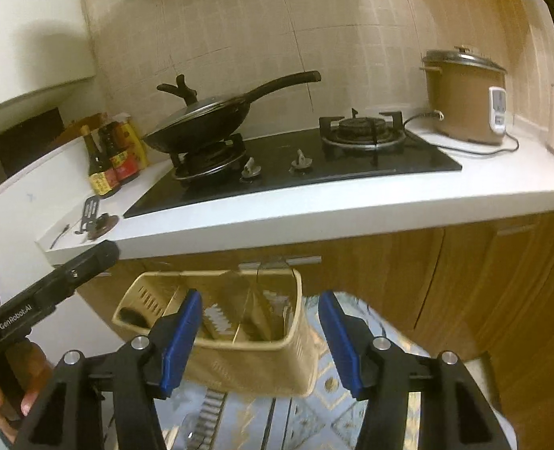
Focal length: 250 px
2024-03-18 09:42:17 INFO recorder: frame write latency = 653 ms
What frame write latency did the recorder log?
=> The recorder logged a frame write latency of 653 ms.
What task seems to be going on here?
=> Someone seems to be using a gripper to handle or sort utensils around a divided holder in a kitchen.
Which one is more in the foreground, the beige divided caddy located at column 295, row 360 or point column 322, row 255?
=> The beige divided caddy located at column 295, row 360.
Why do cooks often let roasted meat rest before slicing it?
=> Resting helps the meat hold on to more of its juices when it is cut.
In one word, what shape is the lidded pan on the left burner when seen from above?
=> Round
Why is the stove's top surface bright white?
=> It isn't; the stove top is black.
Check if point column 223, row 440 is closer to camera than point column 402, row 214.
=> Yes.
